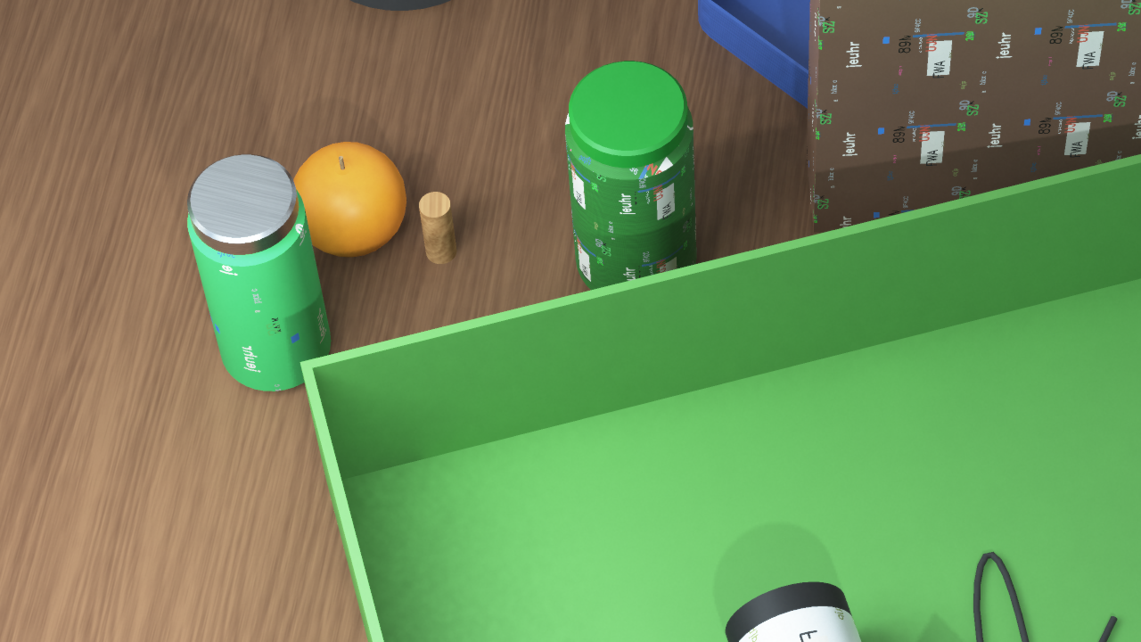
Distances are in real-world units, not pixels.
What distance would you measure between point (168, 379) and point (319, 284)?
11.4 centimetres

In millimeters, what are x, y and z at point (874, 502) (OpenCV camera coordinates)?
(166, 99, 1743)

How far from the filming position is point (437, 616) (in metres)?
1.717

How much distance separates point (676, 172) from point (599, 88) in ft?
0.202

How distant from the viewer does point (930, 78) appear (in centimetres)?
172.7

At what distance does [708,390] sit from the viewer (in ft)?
5.864

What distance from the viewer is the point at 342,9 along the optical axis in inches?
76.94

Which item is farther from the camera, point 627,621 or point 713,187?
point 713,187

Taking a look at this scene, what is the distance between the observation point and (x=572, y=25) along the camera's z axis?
6.361ft

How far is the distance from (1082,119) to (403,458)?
1.379 feet

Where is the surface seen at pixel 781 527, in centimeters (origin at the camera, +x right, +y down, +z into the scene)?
(11.5, 11.2, 173.7)

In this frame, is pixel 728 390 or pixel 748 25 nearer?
pixel 728 390

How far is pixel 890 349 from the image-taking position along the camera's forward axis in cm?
179.6

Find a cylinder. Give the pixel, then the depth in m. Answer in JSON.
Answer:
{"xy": [438, 227], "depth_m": 1.816}

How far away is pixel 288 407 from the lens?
5.899 feet

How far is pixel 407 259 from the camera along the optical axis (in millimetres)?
1850

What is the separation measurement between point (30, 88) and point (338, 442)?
1.146 feet
